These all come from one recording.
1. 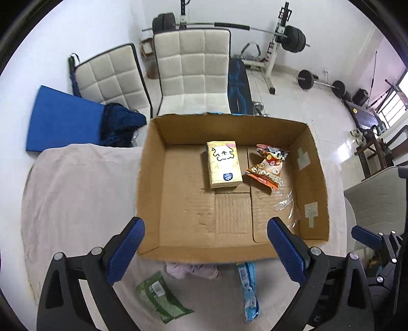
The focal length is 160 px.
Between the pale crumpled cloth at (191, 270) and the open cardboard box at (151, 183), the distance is 19.1 centimetres.
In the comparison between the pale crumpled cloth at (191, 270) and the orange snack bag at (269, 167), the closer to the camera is the pale crumpled cloth.
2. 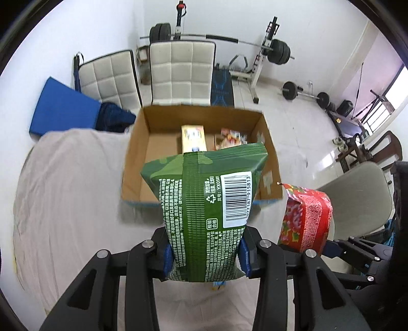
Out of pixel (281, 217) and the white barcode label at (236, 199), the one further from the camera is pixel (281, 217).
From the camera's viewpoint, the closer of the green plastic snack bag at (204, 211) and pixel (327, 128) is the green plastic snack bag at (204, 211).
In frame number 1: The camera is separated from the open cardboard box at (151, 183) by 27.3 centimetres.
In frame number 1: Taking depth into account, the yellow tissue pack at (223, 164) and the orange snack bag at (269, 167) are 10.0 centimetres apart.
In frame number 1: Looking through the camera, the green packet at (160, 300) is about 23.3 centimetres away.
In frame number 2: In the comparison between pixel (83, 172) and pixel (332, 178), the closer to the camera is pixel (83, 172).
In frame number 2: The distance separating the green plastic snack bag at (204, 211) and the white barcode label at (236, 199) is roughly 1.7 centimetres.
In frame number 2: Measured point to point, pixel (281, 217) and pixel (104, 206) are 48.8 centimetres apart.
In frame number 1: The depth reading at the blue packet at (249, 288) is 24.7 centimetres.
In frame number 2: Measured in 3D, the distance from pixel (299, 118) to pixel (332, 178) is 89.8 centimetres.
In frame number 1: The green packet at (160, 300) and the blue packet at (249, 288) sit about 18.6 centimetres from each other.
